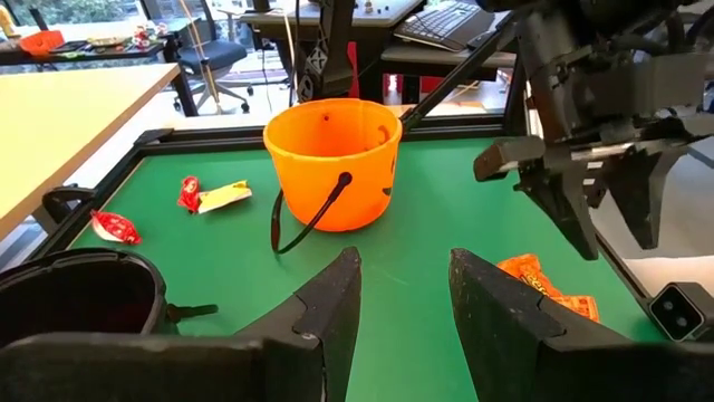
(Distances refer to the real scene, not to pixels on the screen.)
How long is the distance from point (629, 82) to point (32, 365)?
29.5 centimetres

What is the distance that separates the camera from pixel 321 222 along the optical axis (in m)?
0.480

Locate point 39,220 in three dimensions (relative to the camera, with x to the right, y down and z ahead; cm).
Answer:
(-51.9, 2.5, 57.7)

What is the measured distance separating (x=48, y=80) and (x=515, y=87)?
4.051ft

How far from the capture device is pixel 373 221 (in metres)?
0.508

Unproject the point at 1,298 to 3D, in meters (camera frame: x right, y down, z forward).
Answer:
(-0.289, 0.075, 0.288)

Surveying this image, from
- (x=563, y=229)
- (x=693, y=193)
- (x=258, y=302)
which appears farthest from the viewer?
(x=693, y=193)

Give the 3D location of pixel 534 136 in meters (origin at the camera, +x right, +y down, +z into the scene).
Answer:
(0.126, -0.049, 0.260)

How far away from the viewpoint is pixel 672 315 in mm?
348

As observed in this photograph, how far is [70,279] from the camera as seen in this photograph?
31.1cm

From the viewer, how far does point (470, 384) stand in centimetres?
33.4

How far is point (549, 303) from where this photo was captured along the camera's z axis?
70 mm

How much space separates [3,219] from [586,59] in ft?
2.465

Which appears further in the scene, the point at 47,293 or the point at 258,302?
the point at 258,302

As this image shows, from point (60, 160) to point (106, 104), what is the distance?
272 mm

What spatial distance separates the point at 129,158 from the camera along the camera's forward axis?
26.26 inches

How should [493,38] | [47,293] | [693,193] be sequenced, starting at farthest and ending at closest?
[693,193] → [493,38] → [47,293]

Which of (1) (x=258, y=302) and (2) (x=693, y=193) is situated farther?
(2) (x=693, y=193)

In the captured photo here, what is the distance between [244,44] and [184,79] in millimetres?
1001

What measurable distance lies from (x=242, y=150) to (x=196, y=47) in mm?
1882

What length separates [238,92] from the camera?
3.212m

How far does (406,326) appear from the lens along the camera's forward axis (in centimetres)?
38.4

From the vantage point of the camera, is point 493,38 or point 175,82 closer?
point 493,38
